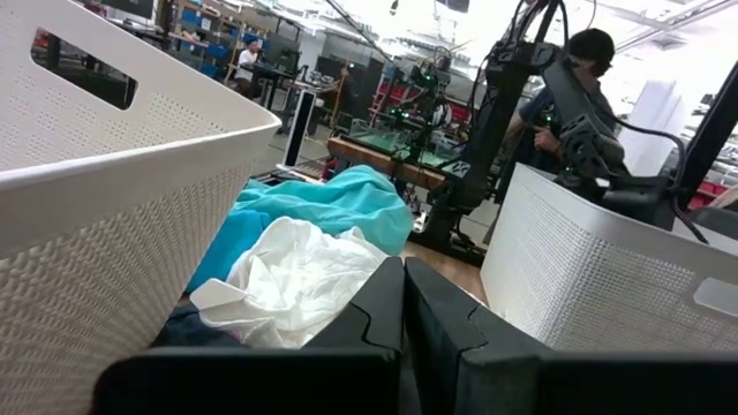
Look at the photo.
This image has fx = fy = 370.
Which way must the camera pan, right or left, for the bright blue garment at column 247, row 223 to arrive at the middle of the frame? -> left
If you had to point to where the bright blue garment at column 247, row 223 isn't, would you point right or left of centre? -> right
